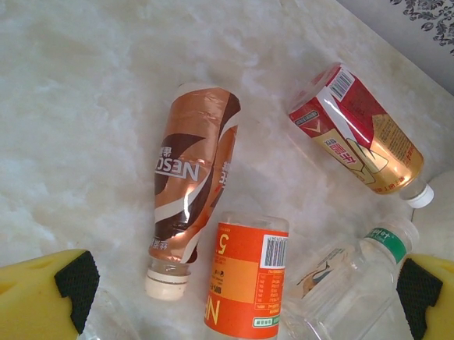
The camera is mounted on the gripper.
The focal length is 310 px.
Which way, leftward or rightward in the camera's view, must the orange bottle at (246, 278) be slid to knock into the green cap at (388, 243)?
rightward
Suppose the right side of the image were blacked out. Would the green cap at (388, 243) be hidden?
yes
Rotate the picture 90 degrees clockwise. Does the brown bottle at (191, 188) end up above or below the red bottle at (359, 141)?
above
After a quarter turn to the right, which edge would the red bottle at (359, 141) be closer to, the bottom or top?
bottom
To push the brown bottle at (191, 188) toward the gripper, which side of it should your hand go on, right or left, as seen from the camera?
left
